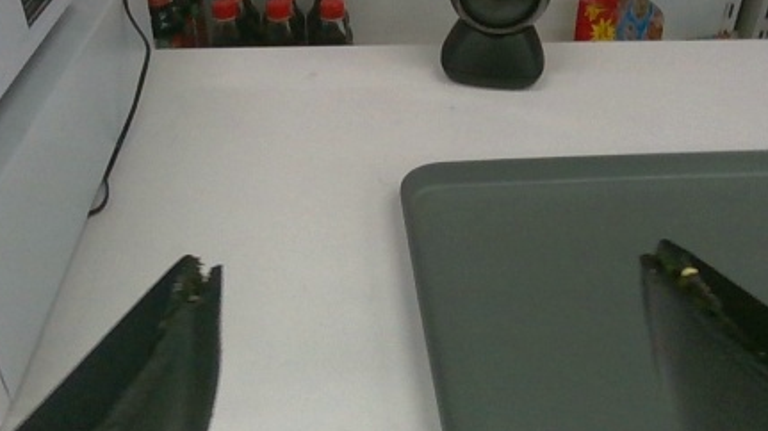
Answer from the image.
### In order to align with the tray at pixel x=555, y=417, should the arm translate left or right?
right

### How far forward until the jaws are level with the tray at pixel x=555, y=417? Give it in centimeters.
15.4

